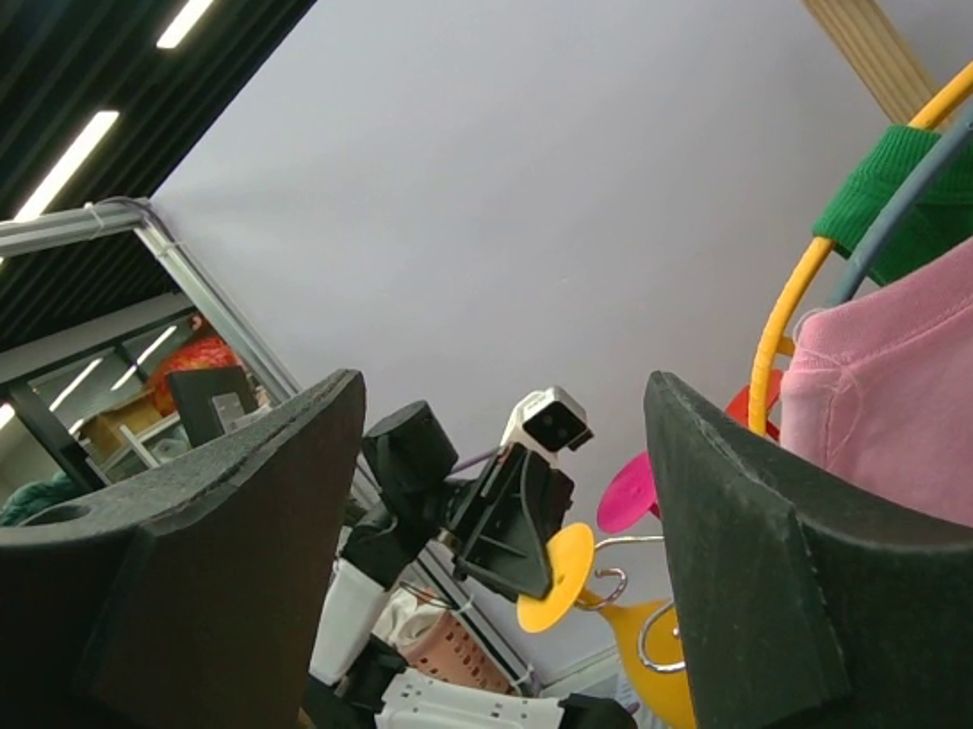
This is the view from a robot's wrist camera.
fingertips → the curled hook at column 642, row 635 (m)	0.358
